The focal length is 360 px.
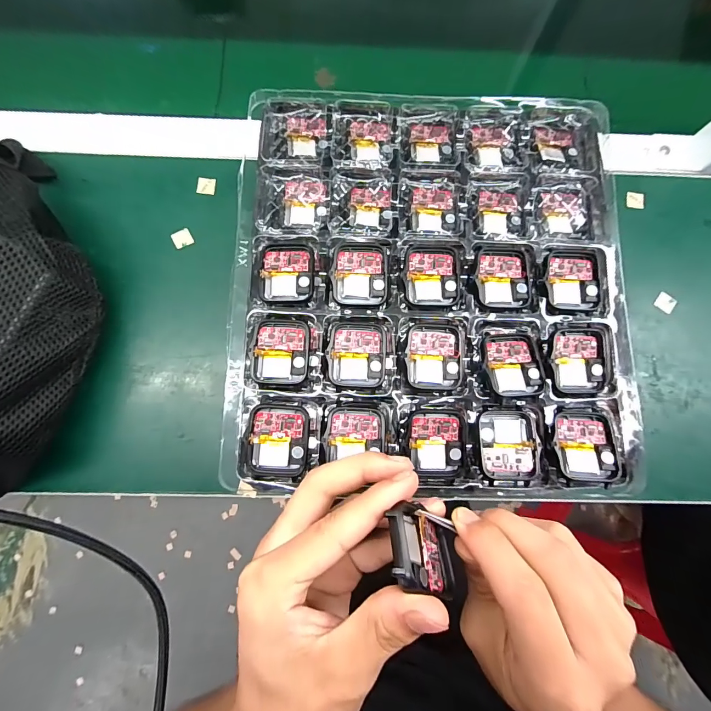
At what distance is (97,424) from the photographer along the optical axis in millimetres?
293

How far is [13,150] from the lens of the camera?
0.287 metres

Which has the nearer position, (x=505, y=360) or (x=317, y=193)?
(x=505, y=360)

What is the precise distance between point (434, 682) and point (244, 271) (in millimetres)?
373

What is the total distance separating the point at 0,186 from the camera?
260 mm

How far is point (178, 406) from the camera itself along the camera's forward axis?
0.299 metres

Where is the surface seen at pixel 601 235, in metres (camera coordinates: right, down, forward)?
(0.180, -0.088, 0.265)

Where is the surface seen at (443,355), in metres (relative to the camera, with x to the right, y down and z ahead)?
(0.058, 0.000, 0.241)

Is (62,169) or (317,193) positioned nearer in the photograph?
(317,193)

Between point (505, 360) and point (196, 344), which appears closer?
point (505, 360)

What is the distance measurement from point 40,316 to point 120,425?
3.92 inches

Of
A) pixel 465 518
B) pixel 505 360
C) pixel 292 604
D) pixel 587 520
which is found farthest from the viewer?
pixel 587 520

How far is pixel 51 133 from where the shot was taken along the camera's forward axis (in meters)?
0.421

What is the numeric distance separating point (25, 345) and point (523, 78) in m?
0.929

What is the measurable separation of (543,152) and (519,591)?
294 mm

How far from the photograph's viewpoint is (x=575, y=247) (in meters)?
0.258

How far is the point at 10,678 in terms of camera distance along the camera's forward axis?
33.03 inches

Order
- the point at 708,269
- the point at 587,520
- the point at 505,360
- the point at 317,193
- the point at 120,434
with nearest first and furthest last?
the point at 505,360, the point at 317,193, the point at 120,434, the point at 708,269, the point at 587,520

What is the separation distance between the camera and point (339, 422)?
0.231 metres

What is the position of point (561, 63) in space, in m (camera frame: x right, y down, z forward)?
(0.393, -0.556, 0.692)

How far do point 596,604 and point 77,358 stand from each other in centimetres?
35.9

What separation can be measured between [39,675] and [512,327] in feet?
4.207

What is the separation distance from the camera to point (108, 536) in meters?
0.898
